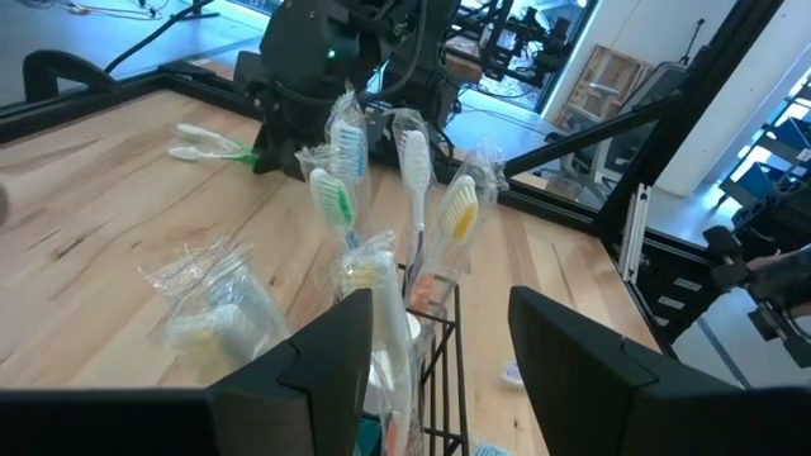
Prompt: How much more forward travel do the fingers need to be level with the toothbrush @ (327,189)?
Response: 7.9 cm

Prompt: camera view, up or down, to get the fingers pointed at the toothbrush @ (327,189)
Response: up

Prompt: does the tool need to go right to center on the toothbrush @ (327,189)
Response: no

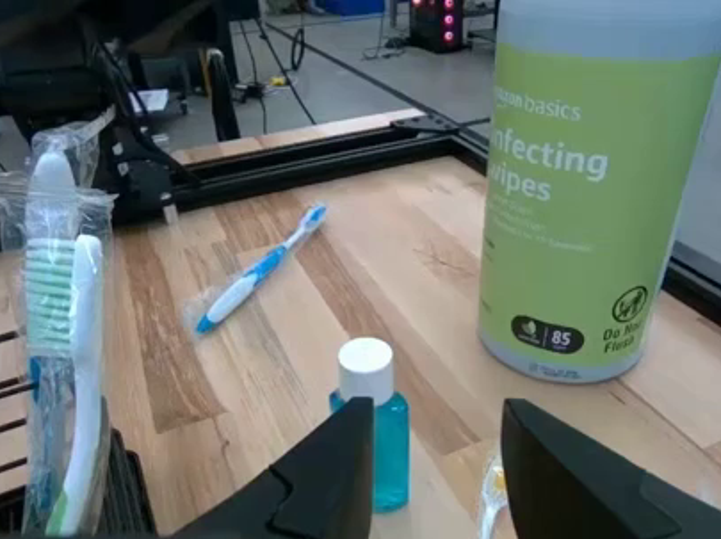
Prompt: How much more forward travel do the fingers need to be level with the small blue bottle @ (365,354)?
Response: 12.1 cm

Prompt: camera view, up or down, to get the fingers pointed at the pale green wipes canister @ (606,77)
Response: up

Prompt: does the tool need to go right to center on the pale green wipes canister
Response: yes

